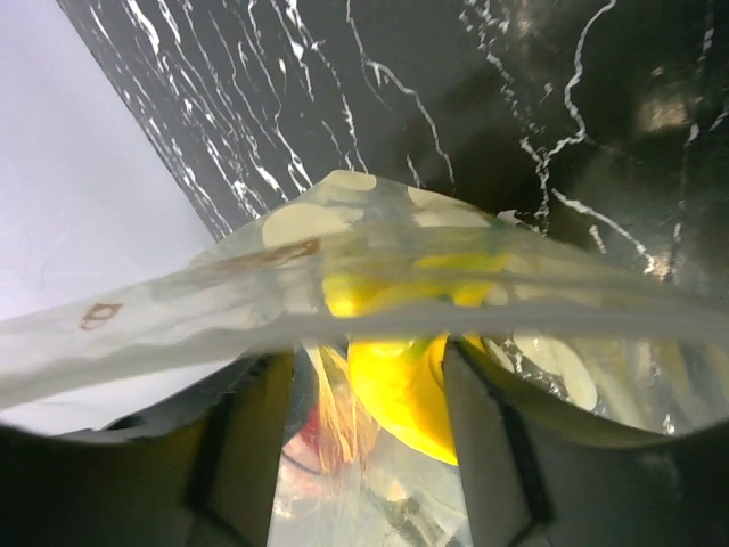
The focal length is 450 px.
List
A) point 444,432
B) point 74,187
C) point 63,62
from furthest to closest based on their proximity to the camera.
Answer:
point 74,187 → point 63,62 → point 444,432

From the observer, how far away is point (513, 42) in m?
0.124

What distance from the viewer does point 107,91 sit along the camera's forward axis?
544 millimetres

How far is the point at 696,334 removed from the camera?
140mm

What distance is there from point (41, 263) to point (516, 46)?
0.666m

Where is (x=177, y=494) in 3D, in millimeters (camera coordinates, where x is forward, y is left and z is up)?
(62, 27, -30)

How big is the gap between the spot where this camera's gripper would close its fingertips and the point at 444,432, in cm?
5.6

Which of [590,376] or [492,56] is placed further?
[590,376]

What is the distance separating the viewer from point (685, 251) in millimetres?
126

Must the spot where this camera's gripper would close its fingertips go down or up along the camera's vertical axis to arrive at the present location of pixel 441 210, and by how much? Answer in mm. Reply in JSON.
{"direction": "up", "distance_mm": 49}

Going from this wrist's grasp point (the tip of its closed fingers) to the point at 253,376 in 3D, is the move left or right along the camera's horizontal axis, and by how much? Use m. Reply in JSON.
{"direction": "left", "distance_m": 0.025}

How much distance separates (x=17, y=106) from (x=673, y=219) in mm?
658

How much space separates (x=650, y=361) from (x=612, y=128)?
9.1 centimetres

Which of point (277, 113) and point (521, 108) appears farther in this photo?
point (277, 113)

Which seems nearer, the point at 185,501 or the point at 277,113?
the point at 185,501

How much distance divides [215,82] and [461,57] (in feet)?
0.691

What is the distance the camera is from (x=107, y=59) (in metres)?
0.462

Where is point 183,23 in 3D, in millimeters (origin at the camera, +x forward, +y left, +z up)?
(272, 114, 157)

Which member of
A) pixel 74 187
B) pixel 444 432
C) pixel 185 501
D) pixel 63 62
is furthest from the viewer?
pixel 74 187

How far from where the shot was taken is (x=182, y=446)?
63mm

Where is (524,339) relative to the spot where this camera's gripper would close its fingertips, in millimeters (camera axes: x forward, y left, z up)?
(62, -75, -9)

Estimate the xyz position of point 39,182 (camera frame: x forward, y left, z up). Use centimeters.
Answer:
(55.4, 41.4, 12.0)

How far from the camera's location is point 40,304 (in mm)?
603

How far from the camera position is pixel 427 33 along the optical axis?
0.471 ft

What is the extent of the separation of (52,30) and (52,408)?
494 millimetres

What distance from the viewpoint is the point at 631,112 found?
0.113 m

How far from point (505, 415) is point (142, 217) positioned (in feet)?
2.225
